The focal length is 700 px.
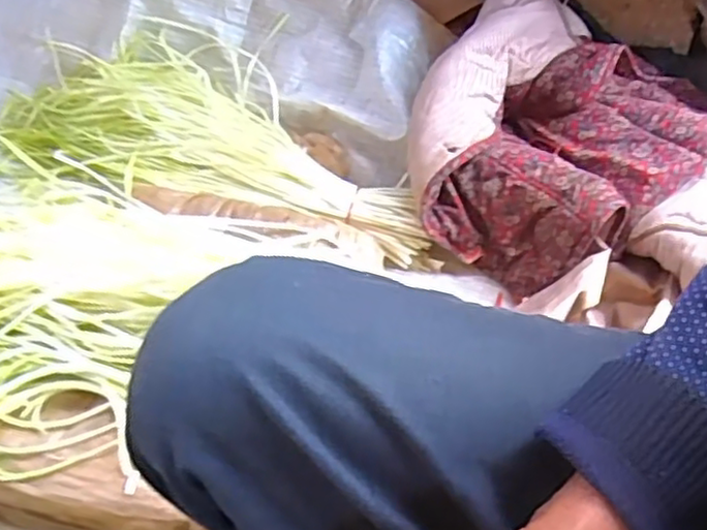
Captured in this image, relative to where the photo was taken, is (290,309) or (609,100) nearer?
(290,309)

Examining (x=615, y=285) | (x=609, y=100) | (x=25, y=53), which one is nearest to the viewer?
(x=615, y=285)

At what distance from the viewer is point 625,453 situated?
0.314 meters

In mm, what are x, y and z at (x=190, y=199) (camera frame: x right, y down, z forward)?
(-180, -77, 841)

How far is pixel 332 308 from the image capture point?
35.9 cm

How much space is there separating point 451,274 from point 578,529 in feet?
1.929

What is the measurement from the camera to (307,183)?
0.869 m

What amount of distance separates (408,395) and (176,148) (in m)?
0.651

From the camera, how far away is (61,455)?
2.315 ft

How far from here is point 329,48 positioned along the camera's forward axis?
978 mm

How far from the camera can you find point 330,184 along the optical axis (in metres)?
0.873

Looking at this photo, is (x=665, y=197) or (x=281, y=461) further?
(x=665, y=197)

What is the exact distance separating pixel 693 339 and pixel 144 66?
85.8 cm

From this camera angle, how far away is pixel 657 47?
39.63 inches

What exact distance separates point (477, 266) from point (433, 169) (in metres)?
0.138

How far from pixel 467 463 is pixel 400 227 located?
535mm

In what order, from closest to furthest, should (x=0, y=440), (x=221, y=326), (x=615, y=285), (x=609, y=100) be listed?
1. (x=221, y=326)
2. (x=0, y=440)
3. (x=615, y=285)
4. (x=609, y=100)

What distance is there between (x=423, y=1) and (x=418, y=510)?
0.836 m

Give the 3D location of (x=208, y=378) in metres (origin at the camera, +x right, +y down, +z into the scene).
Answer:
(-0.063, 0.051, 0.340)

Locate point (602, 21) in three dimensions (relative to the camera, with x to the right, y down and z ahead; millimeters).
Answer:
(377, -372, 995)

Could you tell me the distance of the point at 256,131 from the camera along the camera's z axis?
0.908 m

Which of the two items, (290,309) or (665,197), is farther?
(665,197)

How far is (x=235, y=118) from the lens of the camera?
917mm
